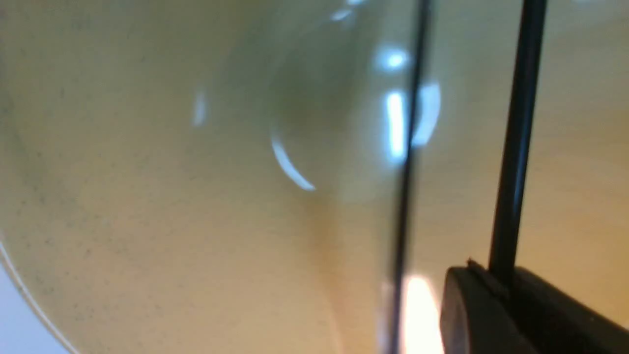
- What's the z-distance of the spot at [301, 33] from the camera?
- From the lens, the spot at [301, 33] is about 7.2in away.
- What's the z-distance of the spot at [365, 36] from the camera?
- From the lens, the spot at [365, 36] is about 7.4in away.
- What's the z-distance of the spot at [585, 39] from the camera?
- From the lens, the spot at [585, 39] is about 8.1in away.
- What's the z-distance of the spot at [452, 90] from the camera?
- From the lens, the spot at [452, 90] is about 8.1in away.
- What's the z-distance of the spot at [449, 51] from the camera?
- From the lens, the spot at [449, 51] is about 7.8in away.
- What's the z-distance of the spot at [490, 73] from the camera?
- From the lens, the spot at [490, 73] is about 8.1in away.
